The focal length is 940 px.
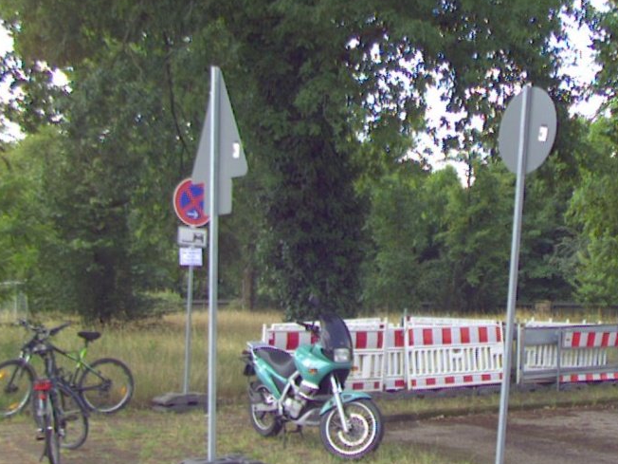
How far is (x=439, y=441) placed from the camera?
10667 millimetres

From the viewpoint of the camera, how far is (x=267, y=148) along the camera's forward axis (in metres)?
15.0

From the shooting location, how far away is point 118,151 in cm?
1577

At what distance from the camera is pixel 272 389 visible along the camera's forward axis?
9611 millimetres

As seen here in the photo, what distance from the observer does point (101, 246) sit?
2951 cm

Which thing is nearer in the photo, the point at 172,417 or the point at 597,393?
the point at 172,417

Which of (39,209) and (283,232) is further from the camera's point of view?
(39,209)

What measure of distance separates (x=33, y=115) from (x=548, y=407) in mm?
13464

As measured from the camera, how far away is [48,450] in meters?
7.91

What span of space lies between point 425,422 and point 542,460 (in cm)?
295

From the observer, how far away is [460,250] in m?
62.7

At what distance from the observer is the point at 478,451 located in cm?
985

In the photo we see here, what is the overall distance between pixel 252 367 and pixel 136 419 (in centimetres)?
208

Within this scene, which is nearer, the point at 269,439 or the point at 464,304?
the point at 269,439

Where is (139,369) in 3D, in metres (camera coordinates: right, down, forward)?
(-2.31, 1.82, 12.93)

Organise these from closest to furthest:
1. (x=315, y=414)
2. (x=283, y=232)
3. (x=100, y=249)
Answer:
1. (x=315, y=414)
2. (x=283, y=232)
3. (x=100, y=249)

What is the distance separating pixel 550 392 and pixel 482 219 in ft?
168

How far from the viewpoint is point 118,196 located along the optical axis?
15.5 m

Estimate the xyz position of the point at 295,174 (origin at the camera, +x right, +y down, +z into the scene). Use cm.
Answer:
(-23, -96, 1679)

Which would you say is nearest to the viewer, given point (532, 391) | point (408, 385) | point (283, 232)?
point (408, 385)

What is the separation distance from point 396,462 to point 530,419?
14.9ft

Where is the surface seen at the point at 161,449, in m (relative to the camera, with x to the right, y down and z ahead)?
(-1.44, 2.05, 9.14)

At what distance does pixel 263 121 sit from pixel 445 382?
476 centimetres
